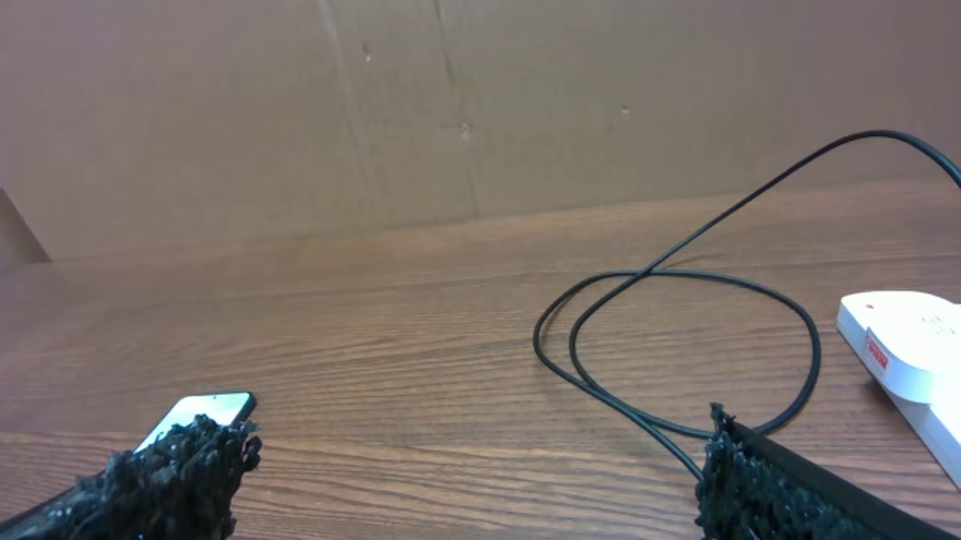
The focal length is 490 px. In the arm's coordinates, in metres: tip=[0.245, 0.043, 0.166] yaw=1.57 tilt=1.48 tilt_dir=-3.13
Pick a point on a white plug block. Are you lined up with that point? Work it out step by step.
White plug block: at (898, 324)
Spot straight below the gripper: below the image
Gap right in the image ~ 0.225 m
Gap up in the image ~ 0.164 m
Image right, in the arm's axes = (cos(yaw), sin(yaw)) = (cos(1.57), sin(1.57)) = (0.001, 1.000)
Image up, in the arm's axes = (-sin(yaw), cos(yaw)) = (-1.000, 0.001)
Move = gap right * image right + gap up * image up = 0.225 * (0.001, 1.000) + 0.164 * (-1.000, 0.001) = (-0.164, 0.225) m
New position = tip + move = (0.245, 0.043) + (-0.164, 0.225) = (0.081, 0.268) m
Length of the move = sqrt((-0.164)**2 + 0.225**2) = 0.278 m
Lined up (within 0.02 m)? 0.278 >= 0.02, so no
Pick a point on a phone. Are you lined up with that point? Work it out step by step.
Phone: at (228, 407)
Spot straight below the gripper: below the image
Gap right in the image ~ -0.237 m
Gap up in the image ~ 0.218 m
Image right, in the arm's axes = (cos(yaw), sin(yaw)) = (cos(1.57), sin(1.57)) = (0.001, 1.000)
Image up, in the arm's axes = (-sin(yaw), cos(yaw)) = (-1.000, 0.001)
Move = gap right * image right + gap up * image up = -0.237 * (0.001, 1.000) + 0.218 * (-1.000, 0.001) = (-0.218, -0.237) m
New position = tip + move = (0.245, 0.043) + (-0.218, -0.237) = (0.027, -0.194) m
Length of the move = sqrt((-0.218)**2 + (-0.237)**2) = 0.322 m
Lined up (within 0.02 m)? 0.322 >= 0.02, so no
